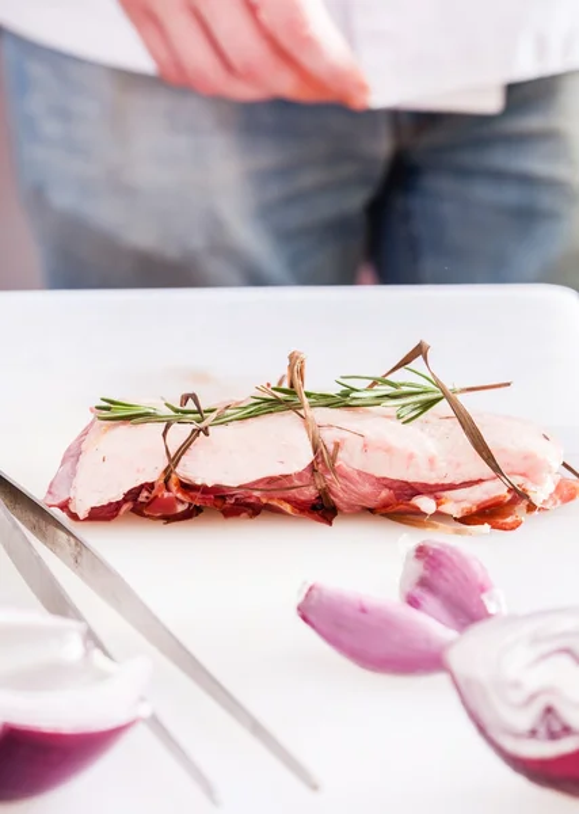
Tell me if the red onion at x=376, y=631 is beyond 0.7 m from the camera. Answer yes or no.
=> No.
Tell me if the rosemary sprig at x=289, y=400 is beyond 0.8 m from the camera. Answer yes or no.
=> No.
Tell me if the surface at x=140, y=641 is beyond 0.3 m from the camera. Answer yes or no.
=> Yes.
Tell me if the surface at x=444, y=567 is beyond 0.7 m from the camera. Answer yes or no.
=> No.
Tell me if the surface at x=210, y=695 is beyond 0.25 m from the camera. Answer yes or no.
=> Yes.
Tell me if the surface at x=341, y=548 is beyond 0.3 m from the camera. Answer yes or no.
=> Yes.
